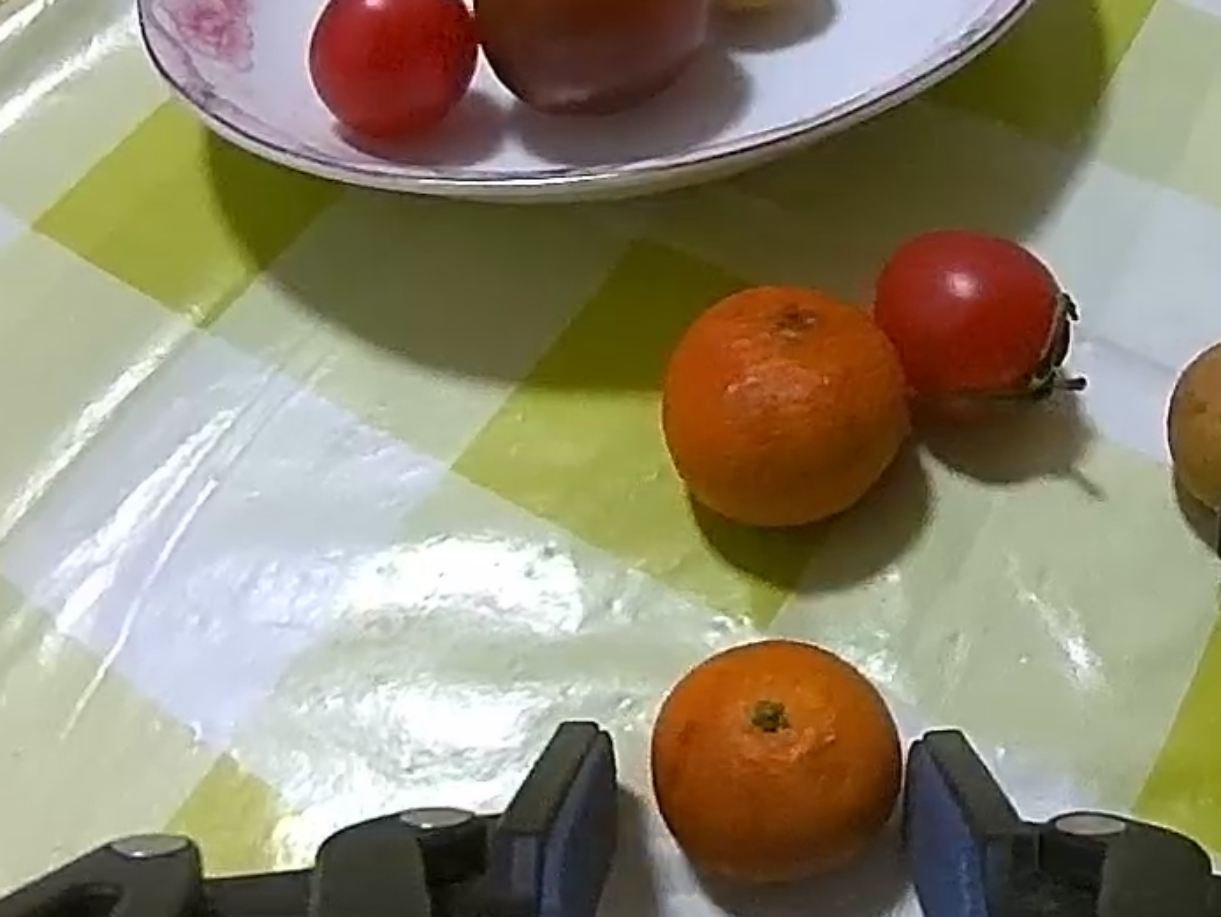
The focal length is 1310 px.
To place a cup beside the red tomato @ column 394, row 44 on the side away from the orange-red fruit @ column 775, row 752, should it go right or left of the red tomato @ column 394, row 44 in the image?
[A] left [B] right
[A]
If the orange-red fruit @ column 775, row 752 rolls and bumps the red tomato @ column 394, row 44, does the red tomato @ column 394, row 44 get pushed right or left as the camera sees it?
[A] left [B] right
[A]
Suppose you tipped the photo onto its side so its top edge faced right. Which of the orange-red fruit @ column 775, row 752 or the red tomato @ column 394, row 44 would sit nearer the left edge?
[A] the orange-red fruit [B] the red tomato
[A]
